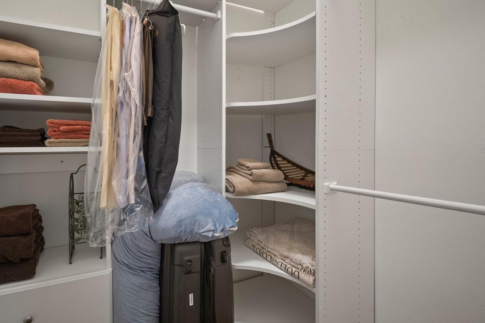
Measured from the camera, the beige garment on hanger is 4.0 feet away.
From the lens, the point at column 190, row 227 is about 4.1 feet away.
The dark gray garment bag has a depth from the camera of 4.1 feet.
